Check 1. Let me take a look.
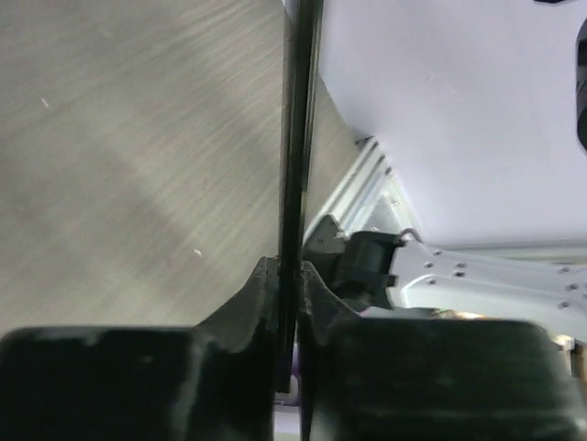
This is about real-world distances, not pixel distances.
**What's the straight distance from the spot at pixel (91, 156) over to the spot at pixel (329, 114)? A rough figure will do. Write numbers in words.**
thirty-eight centimetres

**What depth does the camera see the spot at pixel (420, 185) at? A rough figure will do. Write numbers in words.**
seventy centimetres

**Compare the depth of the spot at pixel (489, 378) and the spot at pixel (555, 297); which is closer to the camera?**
the spot at pixel (489, 378)

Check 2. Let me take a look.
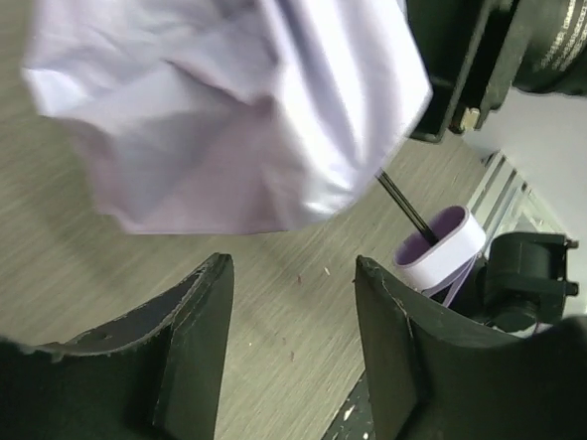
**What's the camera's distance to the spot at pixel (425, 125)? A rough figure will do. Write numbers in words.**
sixteen centimetres

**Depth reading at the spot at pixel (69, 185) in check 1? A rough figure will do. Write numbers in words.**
thirty-one centimetres

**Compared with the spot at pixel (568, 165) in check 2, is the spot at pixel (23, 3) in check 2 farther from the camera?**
no

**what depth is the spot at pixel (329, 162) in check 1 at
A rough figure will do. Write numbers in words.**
fifty-eight centimetres

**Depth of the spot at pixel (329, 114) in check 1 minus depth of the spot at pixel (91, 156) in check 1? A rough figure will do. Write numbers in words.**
twenty-six centimetres

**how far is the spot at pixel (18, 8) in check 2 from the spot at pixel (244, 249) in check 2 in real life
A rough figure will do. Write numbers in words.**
twenty-nine centimetres

